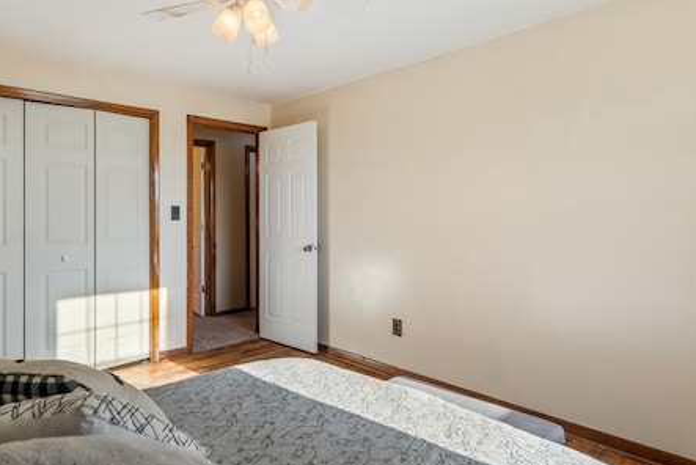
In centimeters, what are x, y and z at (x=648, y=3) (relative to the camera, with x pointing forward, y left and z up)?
(231, -144, 112)

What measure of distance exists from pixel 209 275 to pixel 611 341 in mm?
4206

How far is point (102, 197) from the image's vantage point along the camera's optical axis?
326 cm

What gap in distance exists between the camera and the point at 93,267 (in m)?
3.24

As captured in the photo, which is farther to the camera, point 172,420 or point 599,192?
point 599,192

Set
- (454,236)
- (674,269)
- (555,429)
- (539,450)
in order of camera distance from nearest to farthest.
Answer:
(539,450) < (555,429) < (674,269) < (454,236)

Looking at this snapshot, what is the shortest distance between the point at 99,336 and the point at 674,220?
365cm

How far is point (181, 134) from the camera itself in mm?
3686

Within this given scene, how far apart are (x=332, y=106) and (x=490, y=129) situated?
1.46 metres

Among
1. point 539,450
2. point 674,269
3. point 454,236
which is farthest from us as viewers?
point 454,236

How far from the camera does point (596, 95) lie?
249 centimetres

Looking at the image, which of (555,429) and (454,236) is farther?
(454,236)

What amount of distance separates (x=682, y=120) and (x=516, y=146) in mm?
772

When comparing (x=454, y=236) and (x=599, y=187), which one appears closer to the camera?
(x=599, y=187)

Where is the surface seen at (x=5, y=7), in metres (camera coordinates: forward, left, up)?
(2.11, 1.77, 1.17)

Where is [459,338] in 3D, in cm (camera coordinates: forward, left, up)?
(312, -72, -69)

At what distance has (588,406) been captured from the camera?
2.62m

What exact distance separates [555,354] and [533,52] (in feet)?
5.64

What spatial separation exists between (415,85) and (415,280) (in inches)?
55.1

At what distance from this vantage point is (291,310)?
13.4ft

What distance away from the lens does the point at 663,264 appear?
7.72 ft

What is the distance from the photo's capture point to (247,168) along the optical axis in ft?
18.6

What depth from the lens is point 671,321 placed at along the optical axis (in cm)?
235
